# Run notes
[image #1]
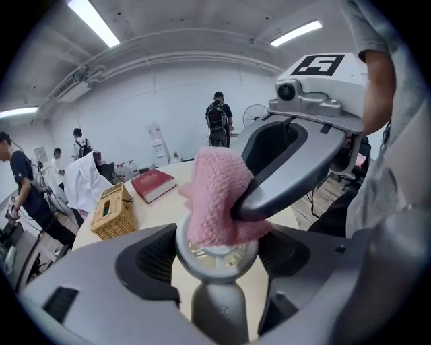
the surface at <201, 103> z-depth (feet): 8.0
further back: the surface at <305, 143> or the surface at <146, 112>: surface at <146, 112>
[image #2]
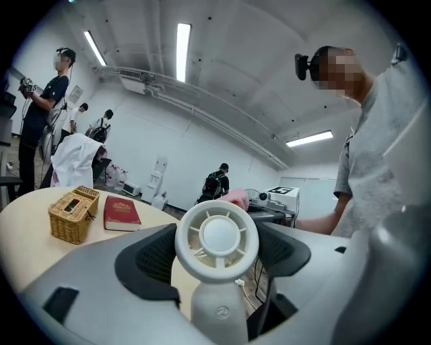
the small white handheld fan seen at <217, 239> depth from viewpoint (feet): 0.2
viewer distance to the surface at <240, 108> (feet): 9.5
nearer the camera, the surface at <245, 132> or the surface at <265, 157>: surface at <245, 132>
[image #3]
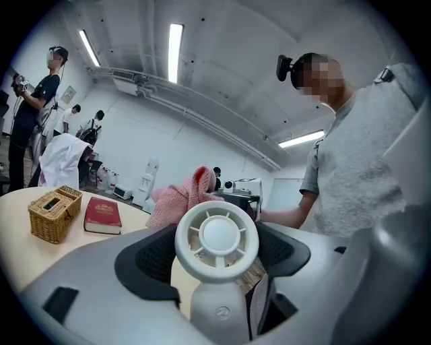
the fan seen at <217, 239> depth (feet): 0.2
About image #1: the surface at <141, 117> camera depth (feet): 6.9
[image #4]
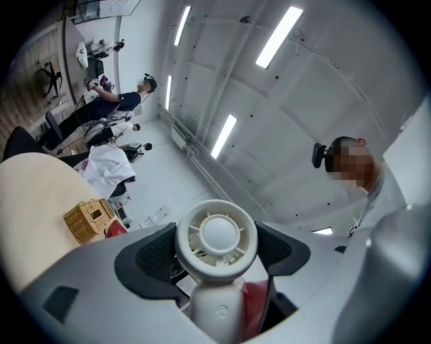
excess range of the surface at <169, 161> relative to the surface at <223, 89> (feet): 4.4
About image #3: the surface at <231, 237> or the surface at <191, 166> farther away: surface at <191, 166>
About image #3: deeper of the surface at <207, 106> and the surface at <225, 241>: surface at <207, 106>
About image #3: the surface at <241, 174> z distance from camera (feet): 11.5
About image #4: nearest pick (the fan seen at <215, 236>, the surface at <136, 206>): fan seen at <215, 236>
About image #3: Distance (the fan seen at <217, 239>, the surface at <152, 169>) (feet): 9.7
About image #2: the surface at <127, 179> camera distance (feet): 7.8
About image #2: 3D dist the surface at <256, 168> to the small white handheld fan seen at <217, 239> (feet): 12.6
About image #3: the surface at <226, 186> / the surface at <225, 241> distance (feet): 0.6
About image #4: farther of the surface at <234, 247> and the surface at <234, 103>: surface at <234, 103>
